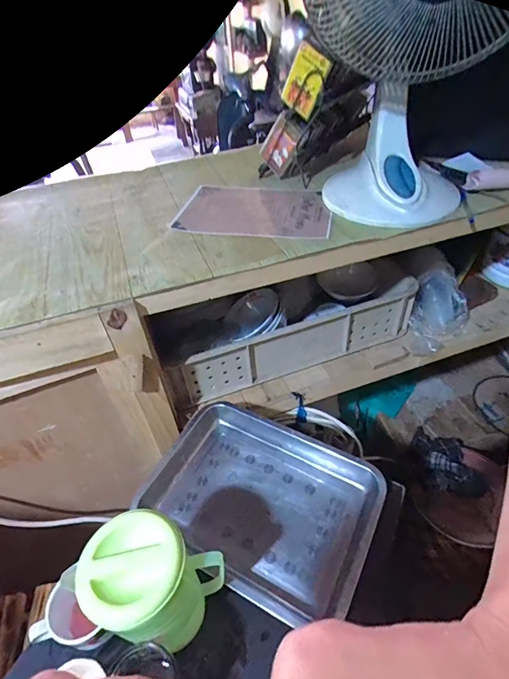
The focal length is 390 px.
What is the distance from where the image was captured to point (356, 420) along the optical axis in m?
1.337

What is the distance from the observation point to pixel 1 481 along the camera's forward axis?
0.740 m

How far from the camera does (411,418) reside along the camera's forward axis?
1349 millimetres

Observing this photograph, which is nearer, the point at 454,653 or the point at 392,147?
the point at 454,653

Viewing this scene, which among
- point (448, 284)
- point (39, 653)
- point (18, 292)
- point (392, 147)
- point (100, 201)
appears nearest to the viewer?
point (39, 653)

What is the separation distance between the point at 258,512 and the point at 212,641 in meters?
0.175

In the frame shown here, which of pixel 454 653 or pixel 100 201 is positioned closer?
pixel 454 653

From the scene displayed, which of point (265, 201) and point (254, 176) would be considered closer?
point (265, 201)

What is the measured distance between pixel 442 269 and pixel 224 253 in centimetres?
64.7

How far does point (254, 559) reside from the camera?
58.6 centimetres

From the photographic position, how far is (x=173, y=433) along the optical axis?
0.772 m

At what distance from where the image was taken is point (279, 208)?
31.26 inches

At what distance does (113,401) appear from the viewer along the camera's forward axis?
0.710 meters

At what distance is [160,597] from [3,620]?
0.469 meters

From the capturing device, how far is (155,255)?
26.76 inches

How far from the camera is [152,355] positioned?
0.665 m

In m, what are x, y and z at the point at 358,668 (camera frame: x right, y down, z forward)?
(0.022, 0.071, 0.084)

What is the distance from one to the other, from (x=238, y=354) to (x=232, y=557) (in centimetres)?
37.1

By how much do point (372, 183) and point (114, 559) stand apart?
750mm

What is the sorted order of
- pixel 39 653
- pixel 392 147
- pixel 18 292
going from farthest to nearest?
pixel 392 147 > pixel 18 292 > pixel 39 653

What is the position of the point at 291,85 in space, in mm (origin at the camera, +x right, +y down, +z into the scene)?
(75, -509, 779)

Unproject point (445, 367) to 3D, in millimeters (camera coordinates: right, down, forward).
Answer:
(769, 111, 1562)

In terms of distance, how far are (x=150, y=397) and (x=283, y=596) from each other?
0.376 meters
